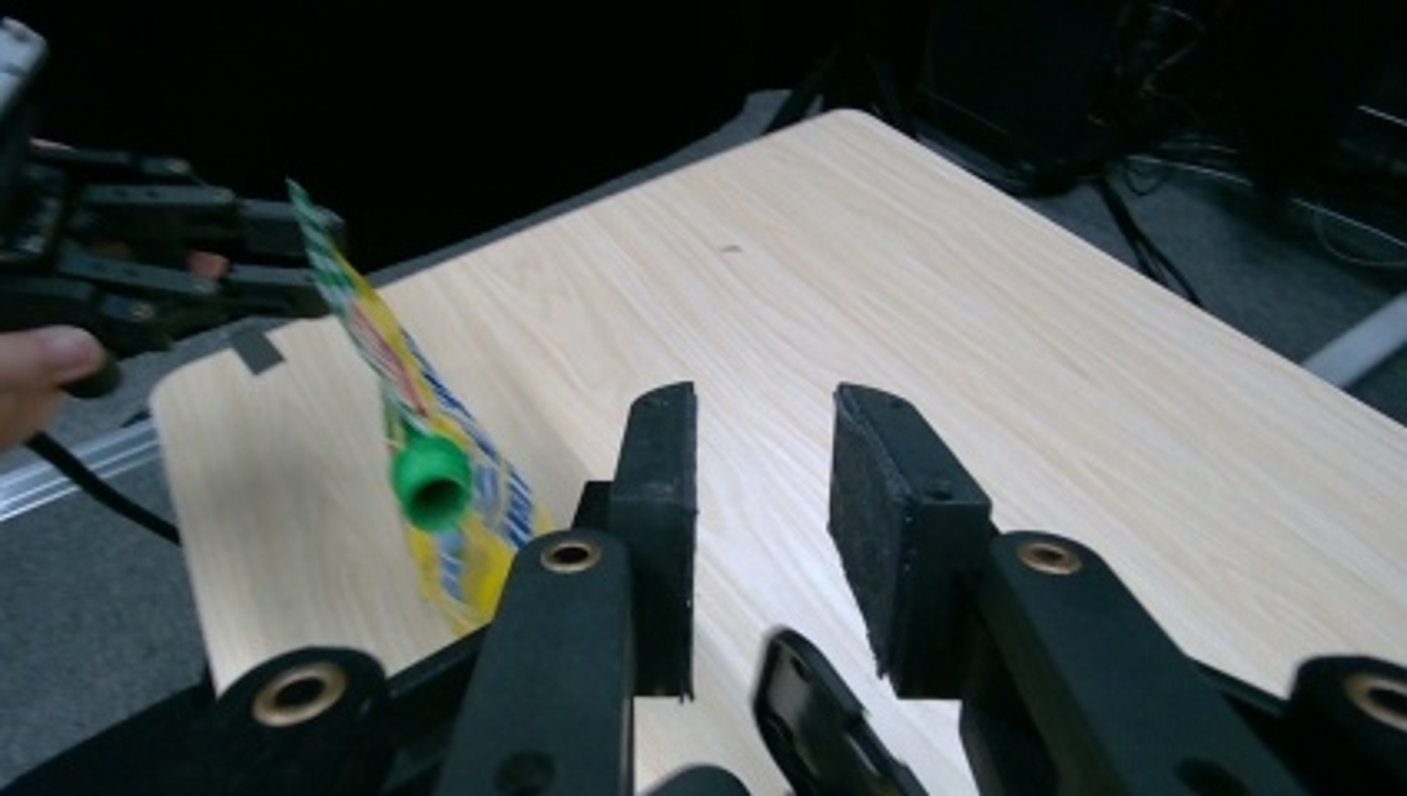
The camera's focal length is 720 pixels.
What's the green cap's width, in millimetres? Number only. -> 18
